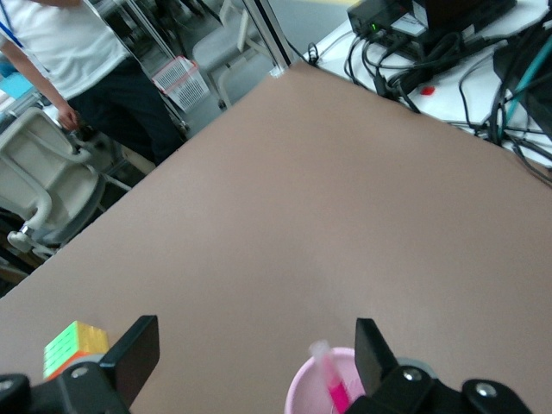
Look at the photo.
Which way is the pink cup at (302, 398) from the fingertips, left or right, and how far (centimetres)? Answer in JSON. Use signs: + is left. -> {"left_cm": -3.0}
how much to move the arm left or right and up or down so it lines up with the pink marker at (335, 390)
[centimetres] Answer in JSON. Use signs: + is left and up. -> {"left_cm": -5.6, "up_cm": -9.2}
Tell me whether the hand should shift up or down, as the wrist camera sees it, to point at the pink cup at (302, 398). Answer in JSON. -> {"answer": "down"}
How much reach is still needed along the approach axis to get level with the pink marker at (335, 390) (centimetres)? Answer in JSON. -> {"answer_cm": 9.7}
